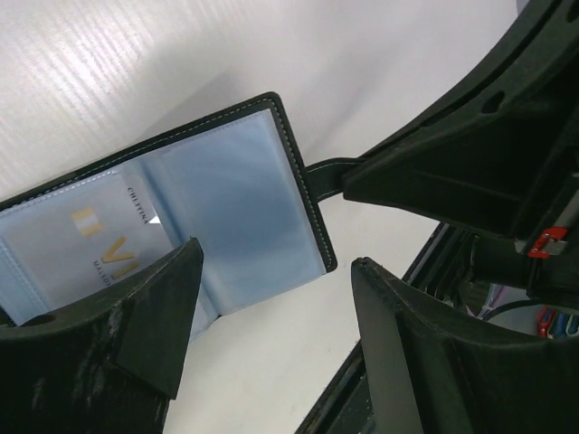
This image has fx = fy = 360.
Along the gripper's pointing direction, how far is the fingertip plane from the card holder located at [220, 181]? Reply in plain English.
The forward offset of the card holder located at [220, 181] from the gripper's fingertips along the approach axis is 4.1 cm.

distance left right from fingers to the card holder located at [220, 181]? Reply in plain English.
The off-center distance of the card holder located at [220, 181] from the gripper centerline is 2.7 cm left.

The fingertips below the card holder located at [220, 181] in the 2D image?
Yes.

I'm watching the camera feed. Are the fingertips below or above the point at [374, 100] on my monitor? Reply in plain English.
In the photo, the fingertips are below the point at [374, 100].

